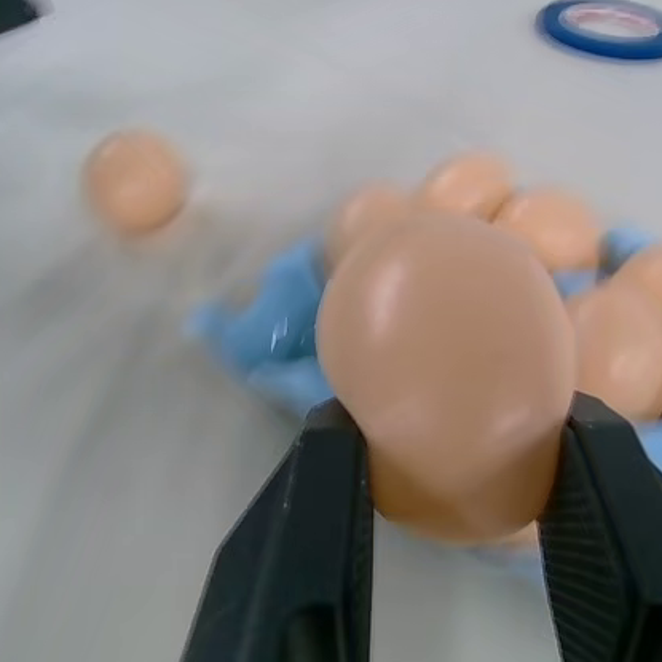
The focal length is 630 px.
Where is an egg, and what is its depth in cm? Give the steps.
Location: (445, 340)
Edges: (400, 225), (518, 531)
Span in the image = sqrt((518 - 400)^2 + (531 - 225)^2) = 328 px
Actual span ≈ 4.5 cm
Depth = focal length * actual span / span in the image = 630 * 4.5 / 328 = 8.6 cm
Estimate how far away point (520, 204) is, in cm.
23.5
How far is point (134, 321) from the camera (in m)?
0.261
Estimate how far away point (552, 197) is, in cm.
23.9
